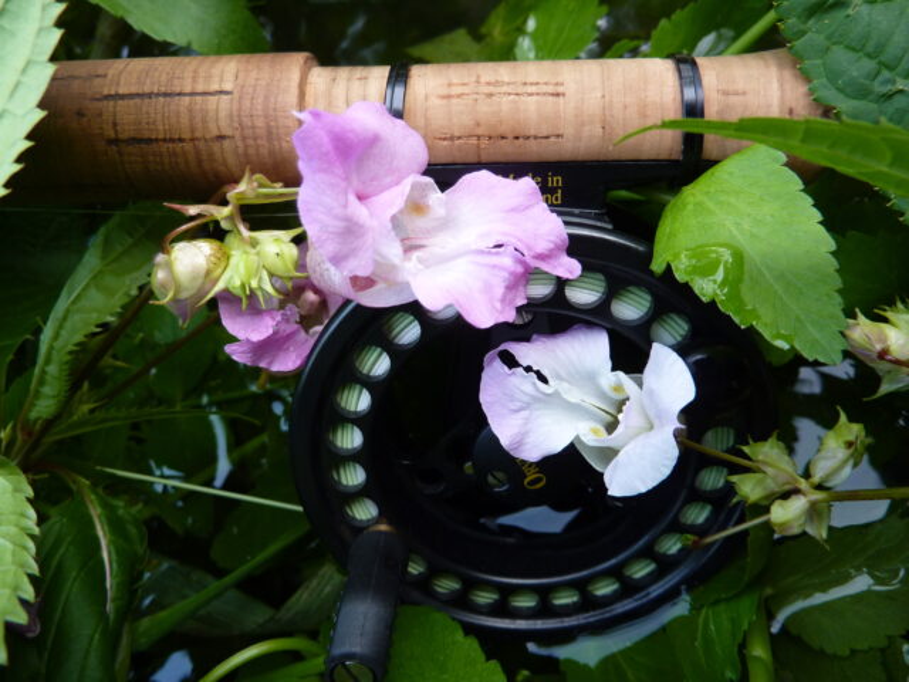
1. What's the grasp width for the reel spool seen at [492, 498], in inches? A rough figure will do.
3 in.
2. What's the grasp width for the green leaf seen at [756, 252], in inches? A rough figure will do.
1 in.
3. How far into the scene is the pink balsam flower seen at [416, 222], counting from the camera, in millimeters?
240 mm.
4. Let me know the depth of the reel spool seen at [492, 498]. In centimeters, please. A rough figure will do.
28 cm.
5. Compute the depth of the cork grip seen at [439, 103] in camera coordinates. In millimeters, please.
256 mm.
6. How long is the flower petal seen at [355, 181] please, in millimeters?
27 mm.
